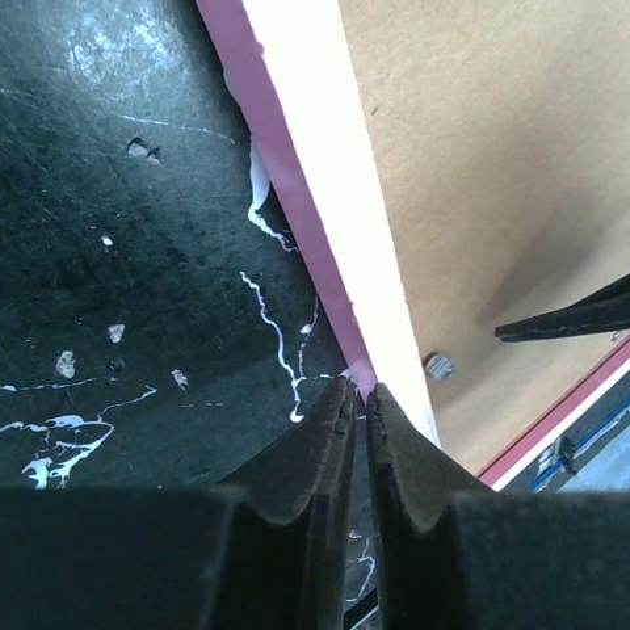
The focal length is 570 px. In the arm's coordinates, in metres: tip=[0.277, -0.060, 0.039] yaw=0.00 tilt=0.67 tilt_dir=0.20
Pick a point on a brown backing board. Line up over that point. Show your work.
Brown backing board: pixel (596, 130)
Going straight down, the gripper lands at: (309, 338)
Gap right in the image ≈ 0.105 m
Gap up in the image ≈ 0.037 m
Image right, in the arm's axes = (cos(yaw), sin(yaw)) = (cos(0.00), sin(0.00)) = (1.000, 0.000)
Image up, in the arm's axes = (-sin(yaw), cos(yaw)) = (0.000, 1.000)
Move = gap right × image right + gap up × image up = 0.105 × (1.000, 0.000) + 0.037 × (0.000, 1.000) = (0.105, 0.037) m
Target = tip + move = (0.277, -0.060) + (0.105, 0.037) = (0.382, -0.023) m
Distance to move = √(0.105² + 0.037²) = 0.111 m
Already lined up (within 0.02 m)? 0.111 ≥ 0.02, so no
